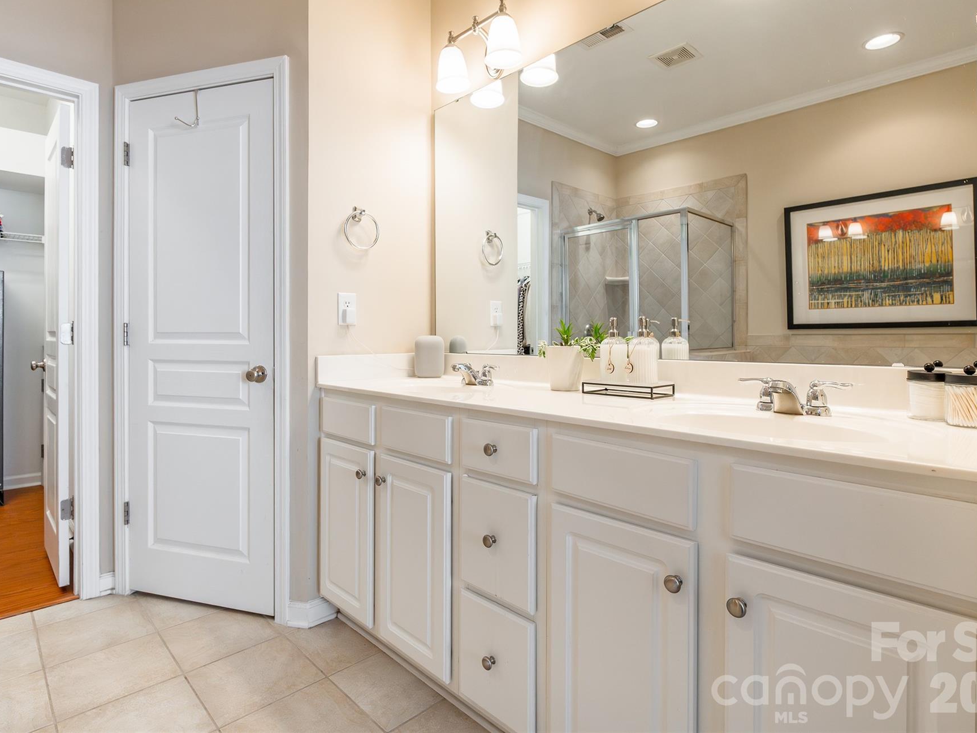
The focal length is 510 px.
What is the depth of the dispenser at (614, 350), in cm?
153.5
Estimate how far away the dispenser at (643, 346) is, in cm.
147.2
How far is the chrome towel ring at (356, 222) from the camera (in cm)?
200.8
